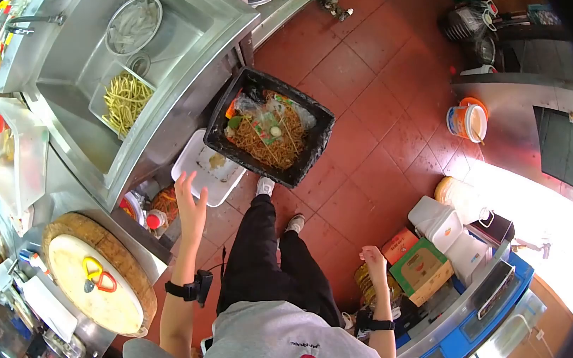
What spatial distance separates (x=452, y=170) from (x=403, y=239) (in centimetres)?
82.7

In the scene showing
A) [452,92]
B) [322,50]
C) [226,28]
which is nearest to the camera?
[226,28]

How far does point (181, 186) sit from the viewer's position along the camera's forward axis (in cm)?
41.7

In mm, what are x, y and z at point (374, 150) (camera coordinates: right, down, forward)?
(573, -191, 1328)

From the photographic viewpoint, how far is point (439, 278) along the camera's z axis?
3.437 feet

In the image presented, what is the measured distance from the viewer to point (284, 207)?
4.603ft

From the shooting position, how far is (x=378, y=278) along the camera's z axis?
0.460m

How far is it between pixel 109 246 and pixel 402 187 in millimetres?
1676

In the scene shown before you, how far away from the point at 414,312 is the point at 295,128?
214.2cm

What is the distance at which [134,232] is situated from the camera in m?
0.473

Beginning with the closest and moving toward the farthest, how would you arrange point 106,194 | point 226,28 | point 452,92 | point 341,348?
1. point 341,348
2. point 226,28
3. point 106,194
4. point 452,92

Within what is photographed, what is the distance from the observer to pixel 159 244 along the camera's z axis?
0.520 m

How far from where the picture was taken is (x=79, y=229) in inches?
14.10

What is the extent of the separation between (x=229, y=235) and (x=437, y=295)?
182.1cm

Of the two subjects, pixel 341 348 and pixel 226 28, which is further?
pixel 226 28

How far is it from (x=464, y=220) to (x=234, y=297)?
1.681m

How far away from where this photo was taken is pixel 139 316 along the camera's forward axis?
0.405 metres

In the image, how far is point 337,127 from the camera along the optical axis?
4.101 ft

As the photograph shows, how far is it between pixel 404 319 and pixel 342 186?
6.228ft

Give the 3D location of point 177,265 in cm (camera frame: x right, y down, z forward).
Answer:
(-20.2, 16.2, 34.8)

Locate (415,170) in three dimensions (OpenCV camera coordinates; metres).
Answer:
(0.962, -0.069, 1.417)
